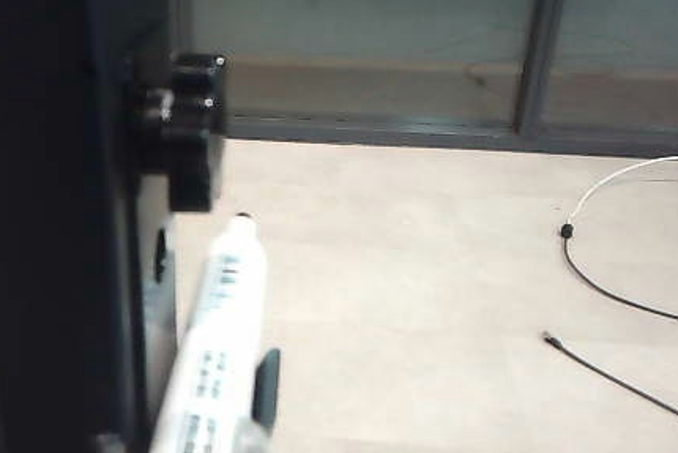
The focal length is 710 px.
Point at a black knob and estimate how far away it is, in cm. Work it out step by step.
Pixel: (183, 123)
Endpoints: (182, 56), (182, 210)
Span in the image = 210 - 56 = 154 px
True span ~ 2.2 cm
Distance from the camera = focal length * true span / span in the image = 710 * 2.2 / 154 = 10.1 cm
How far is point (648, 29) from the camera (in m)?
1.966
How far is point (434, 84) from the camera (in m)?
2.121
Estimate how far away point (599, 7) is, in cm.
195.2
